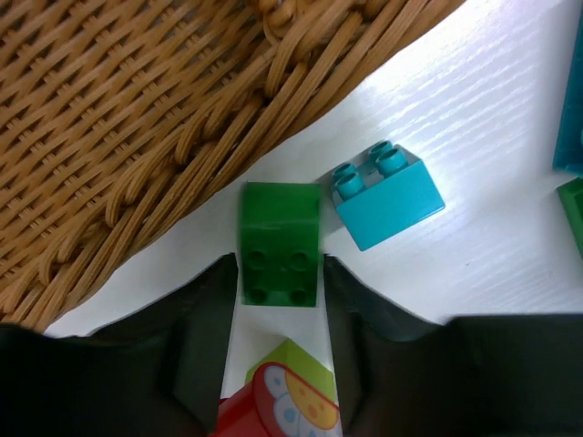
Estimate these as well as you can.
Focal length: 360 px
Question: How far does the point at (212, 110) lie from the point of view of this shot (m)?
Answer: roughly 0.080 m

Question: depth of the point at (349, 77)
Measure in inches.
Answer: roughly 2.9 in

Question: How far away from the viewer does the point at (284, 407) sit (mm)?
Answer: roughly 137 mm

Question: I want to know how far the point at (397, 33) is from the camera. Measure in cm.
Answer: roughly 7.1 cm

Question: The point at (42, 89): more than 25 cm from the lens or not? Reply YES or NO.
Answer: NO

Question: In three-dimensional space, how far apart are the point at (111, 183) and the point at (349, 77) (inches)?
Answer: roughly 4.4 in

